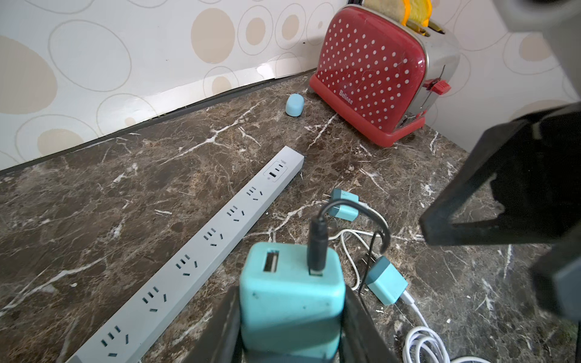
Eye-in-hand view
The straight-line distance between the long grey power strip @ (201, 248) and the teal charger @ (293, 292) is 220 mm.
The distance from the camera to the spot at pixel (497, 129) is 121 mm.
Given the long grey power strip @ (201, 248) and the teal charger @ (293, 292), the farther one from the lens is the long grey power strip.
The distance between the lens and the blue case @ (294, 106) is 476 mm.
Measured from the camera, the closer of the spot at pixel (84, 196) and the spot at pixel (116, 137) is the spot at pixel (84, 196).
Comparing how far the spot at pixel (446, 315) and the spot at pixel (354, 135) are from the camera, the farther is the spot at pixel (354, 135).
